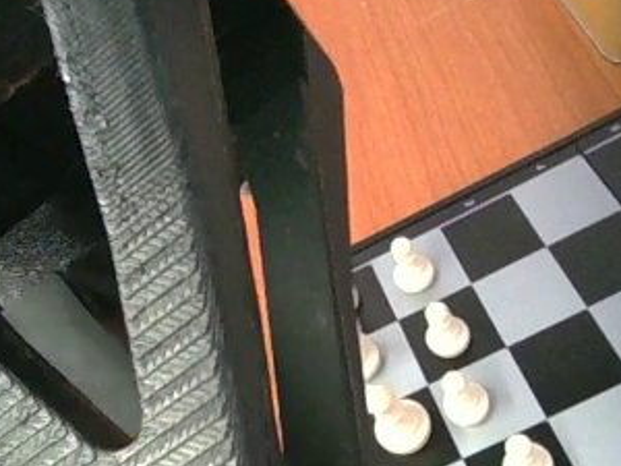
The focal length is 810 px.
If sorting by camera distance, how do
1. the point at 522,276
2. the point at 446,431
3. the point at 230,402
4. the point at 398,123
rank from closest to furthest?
the point at 230,402
the point at 446,431
the point at 522,276
the point at 398,123

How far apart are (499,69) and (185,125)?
0.340 m

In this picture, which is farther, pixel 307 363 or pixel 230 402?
pixel 307 363

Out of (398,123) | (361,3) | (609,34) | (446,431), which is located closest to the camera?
(446,431)

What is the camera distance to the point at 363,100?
416 mm

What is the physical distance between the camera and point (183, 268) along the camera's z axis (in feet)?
0.240

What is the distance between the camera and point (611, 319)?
0.925ft

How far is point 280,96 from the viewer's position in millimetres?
122

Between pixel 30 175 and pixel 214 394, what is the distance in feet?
0.233

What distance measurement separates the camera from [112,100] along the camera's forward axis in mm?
74

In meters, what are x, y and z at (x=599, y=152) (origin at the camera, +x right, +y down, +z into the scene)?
(0.115, -0.032, 0.325)

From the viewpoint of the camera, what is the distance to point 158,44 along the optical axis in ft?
0.242

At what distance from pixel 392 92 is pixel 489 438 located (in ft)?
0.650

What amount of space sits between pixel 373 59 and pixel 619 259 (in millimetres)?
188

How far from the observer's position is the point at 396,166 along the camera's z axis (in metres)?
0.383

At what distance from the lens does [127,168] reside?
75mm

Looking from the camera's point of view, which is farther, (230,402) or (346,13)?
(346,13)

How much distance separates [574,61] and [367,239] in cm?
13.1

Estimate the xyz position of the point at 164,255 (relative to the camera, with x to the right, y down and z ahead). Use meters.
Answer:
(-0.013, 0.002, 0.074)

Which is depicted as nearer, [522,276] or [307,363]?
[307,363]

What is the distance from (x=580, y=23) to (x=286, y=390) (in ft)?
1.076

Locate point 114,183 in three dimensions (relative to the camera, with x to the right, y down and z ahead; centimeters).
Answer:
(-1.8, -0.4, 7.5)

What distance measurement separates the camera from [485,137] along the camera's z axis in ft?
1.221
